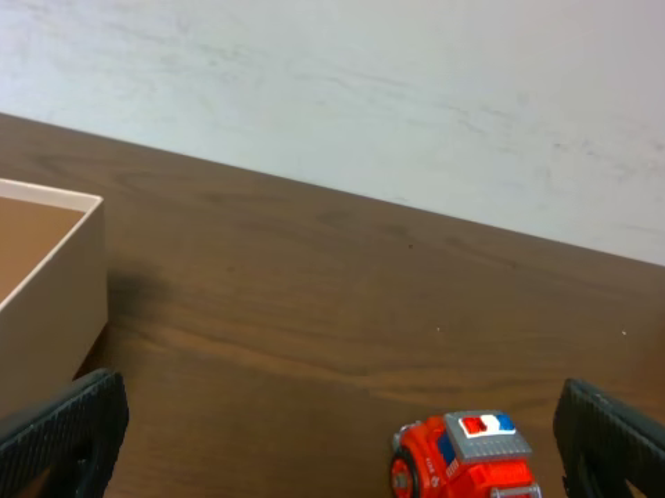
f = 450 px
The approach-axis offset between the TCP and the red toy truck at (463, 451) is 3.4 in.
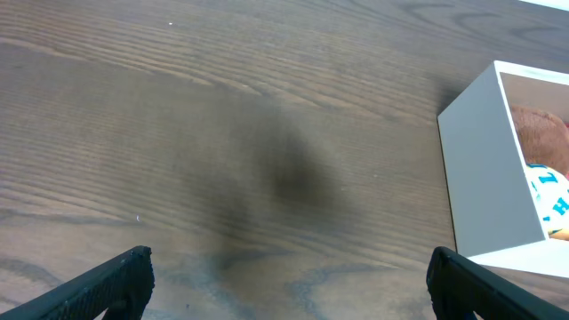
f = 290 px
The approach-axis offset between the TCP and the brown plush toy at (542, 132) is 7.6 in.
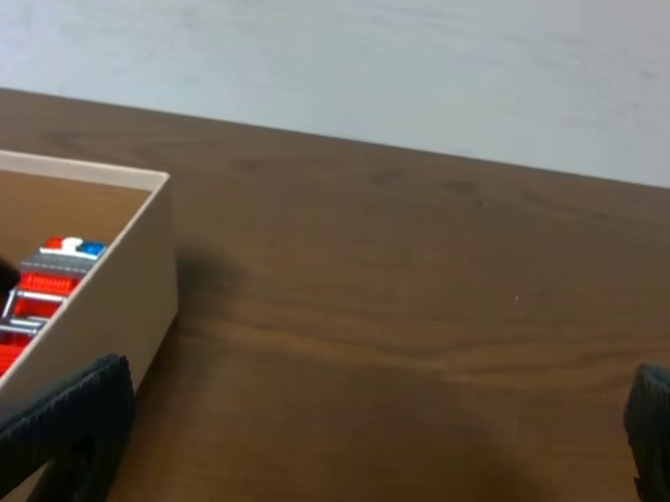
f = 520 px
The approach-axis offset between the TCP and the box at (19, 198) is 7.6 in.
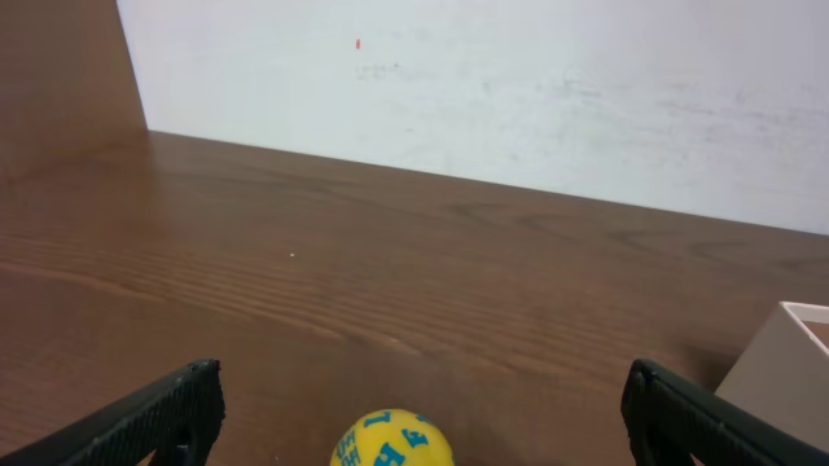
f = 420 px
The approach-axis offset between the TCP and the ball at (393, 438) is 2.4 in.
